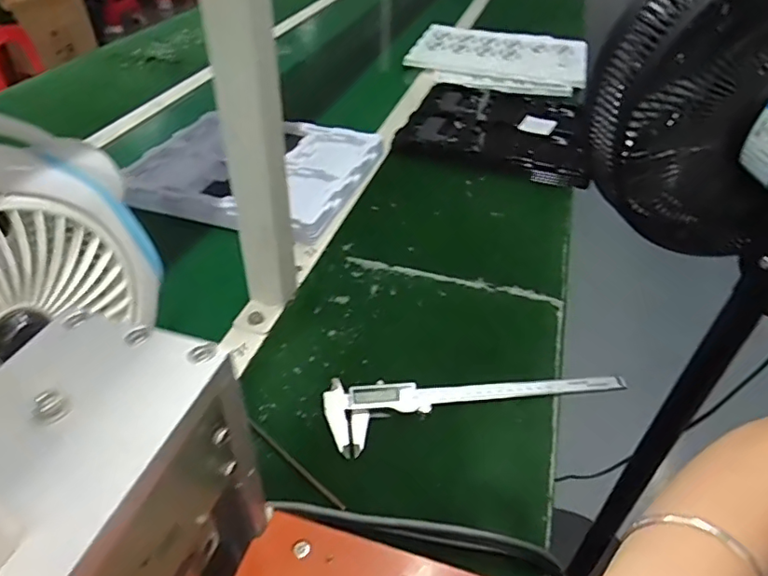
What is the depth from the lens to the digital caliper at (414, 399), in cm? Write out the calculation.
Edges: (325, 391), (626, 387)
Real size across the view ≈ 28.0 cm
Size in the image = √((626 - 325)² + (391 - 387)²) = 301 px
Focal length ≈ 540 px
Depth = focal length × real size / size in the image = 540 × 28.0 / 301 = 50.2 cm
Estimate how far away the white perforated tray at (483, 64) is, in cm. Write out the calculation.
Edges: (404, 56), (586, 74)
Real size across the view ≈ 41.7 cm
Size in the image = √((586 - 404)² + (74 - 56)²) = 183 px
Depth = focal length × real size / size in the image = 540 × 41.7 / 183 = 123.0 cm
